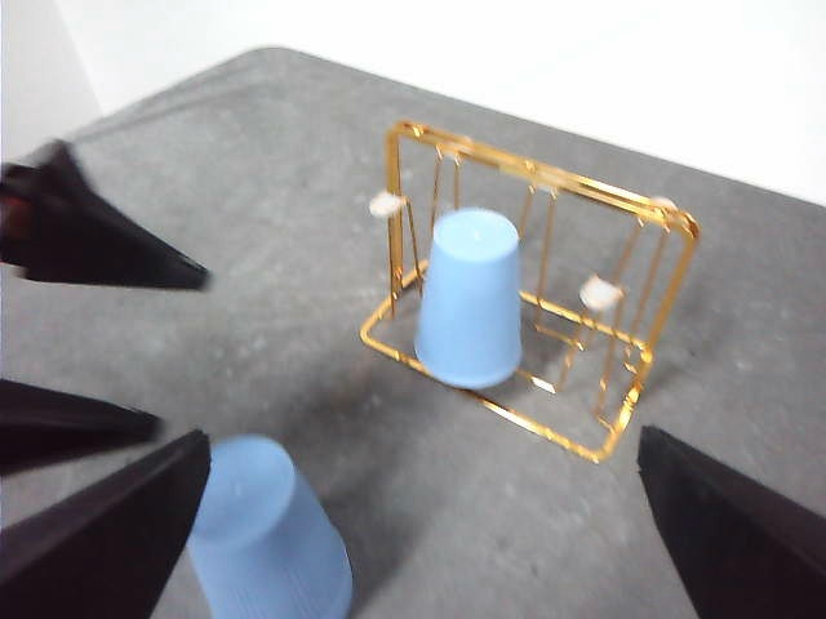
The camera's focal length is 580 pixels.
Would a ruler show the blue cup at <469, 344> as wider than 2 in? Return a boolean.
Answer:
True
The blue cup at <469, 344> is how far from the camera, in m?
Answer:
About 0.406 m.
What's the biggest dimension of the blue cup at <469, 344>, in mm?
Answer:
About 130 mm.
